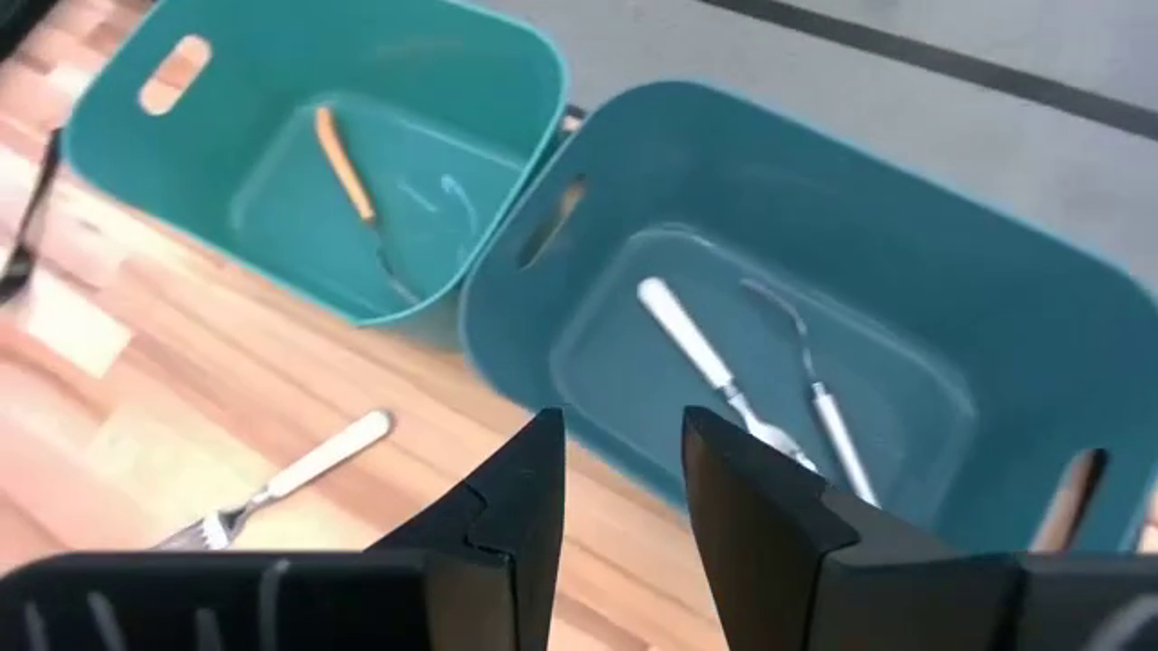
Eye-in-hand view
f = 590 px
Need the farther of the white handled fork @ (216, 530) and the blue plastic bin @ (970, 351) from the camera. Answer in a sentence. The white handled fork is the more distant one.
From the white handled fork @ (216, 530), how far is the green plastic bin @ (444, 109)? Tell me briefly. Estimated: 12.7 in.
